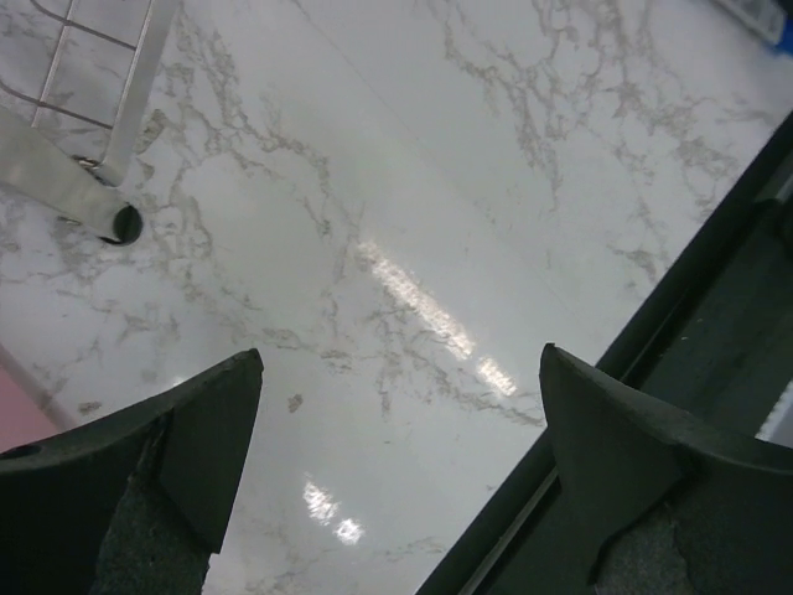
Give the lateral move that would center the gripper on the dish rack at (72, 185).
=> 11.6 cm to the left
Give the lateral move that would center the gripper on the rack leg.
=> 10.9 cm to the left
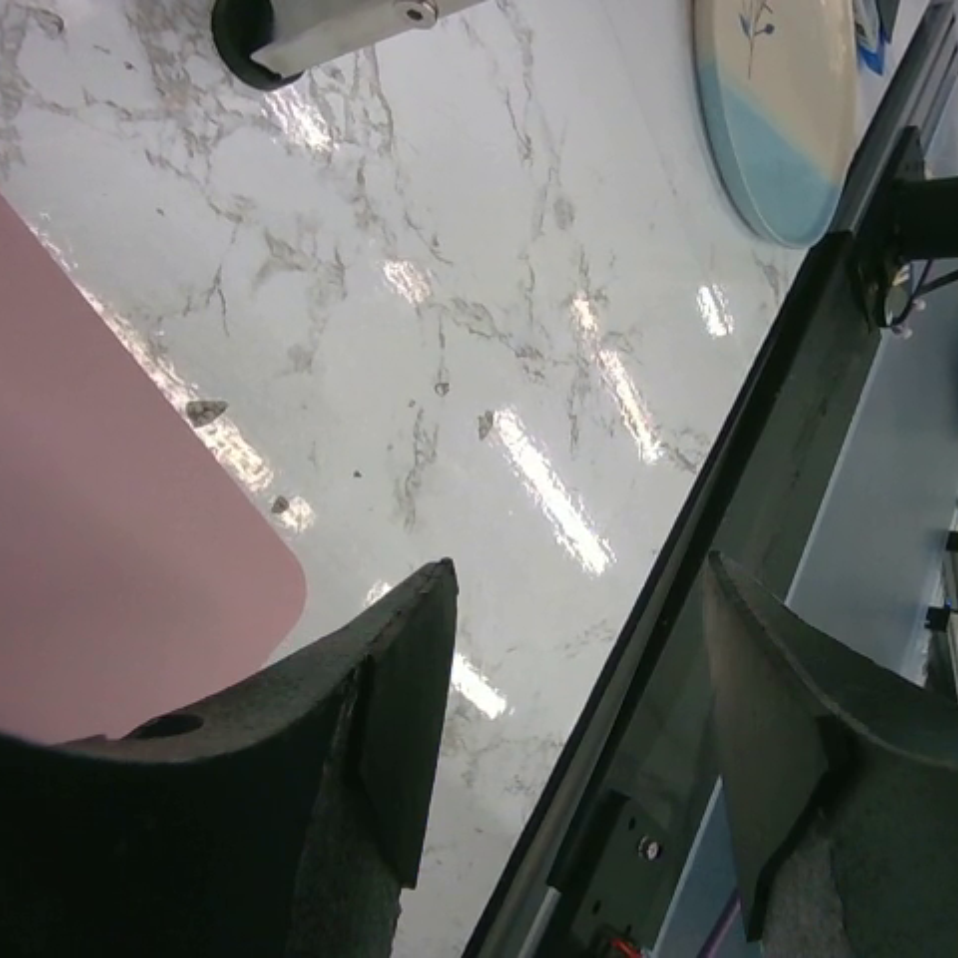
Give the lateral move that would center the gripper on the pink sheet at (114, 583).
=> 10.3 cm to the left
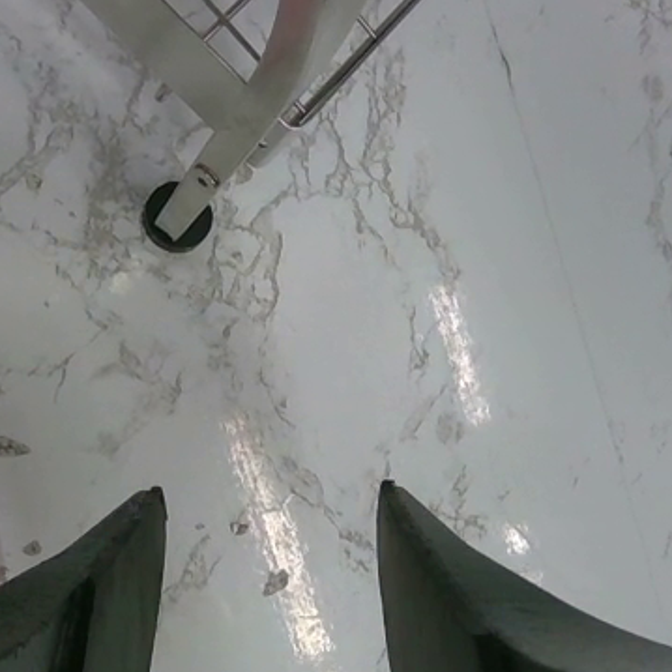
Give the lateral move that would center the gripper on the dish rack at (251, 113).
=> 0.4 cm to the left
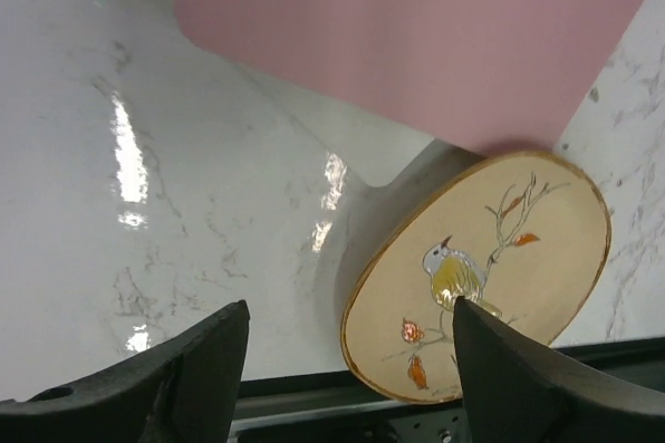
Give the lateral move that would center the gripper on the cream-yellow bird plate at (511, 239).
=> 10.8 cm to the right
